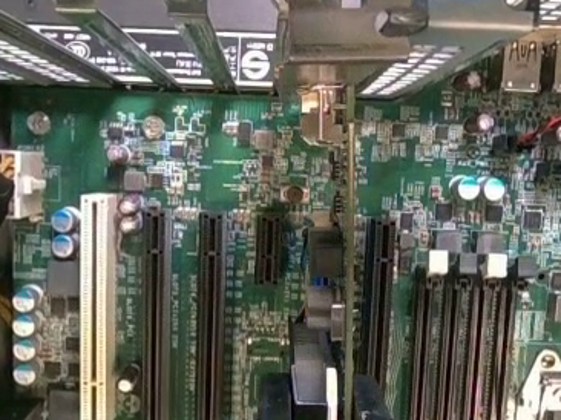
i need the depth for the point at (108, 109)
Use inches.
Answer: 8.7 in
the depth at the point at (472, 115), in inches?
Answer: 8.7 in
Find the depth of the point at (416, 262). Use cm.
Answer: 22.5 cm
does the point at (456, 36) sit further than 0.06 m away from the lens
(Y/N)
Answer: Y
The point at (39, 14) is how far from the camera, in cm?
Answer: 11.9 cm
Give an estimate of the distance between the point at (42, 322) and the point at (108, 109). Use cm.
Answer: 8.3 cm
